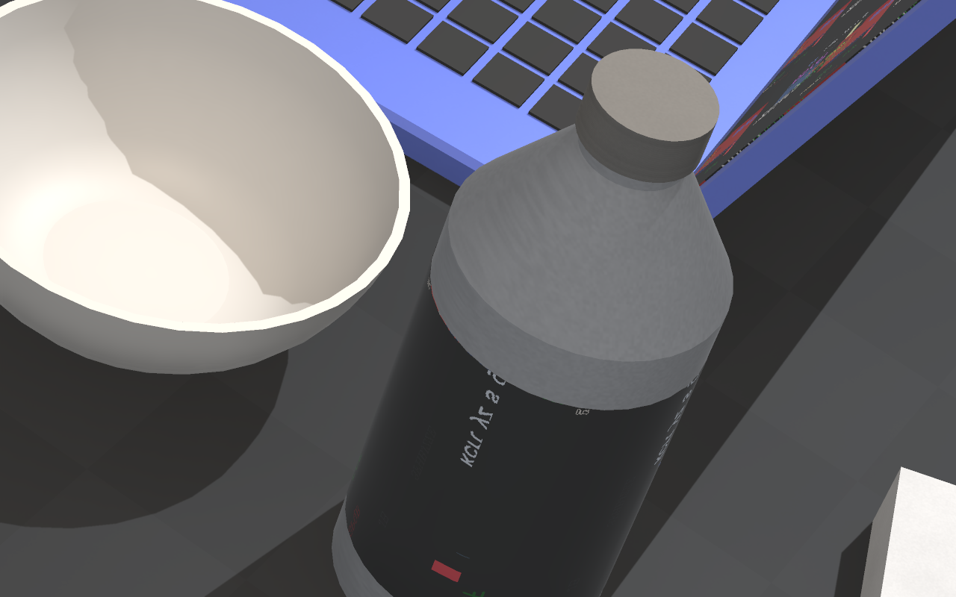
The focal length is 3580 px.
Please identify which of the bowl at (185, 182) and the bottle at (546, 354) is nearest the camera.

bottle

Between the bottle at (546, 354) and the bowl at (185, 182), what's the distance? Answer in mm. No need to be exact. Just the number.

196

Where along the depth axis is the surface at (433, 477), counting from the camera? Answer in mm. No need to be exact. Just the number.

851

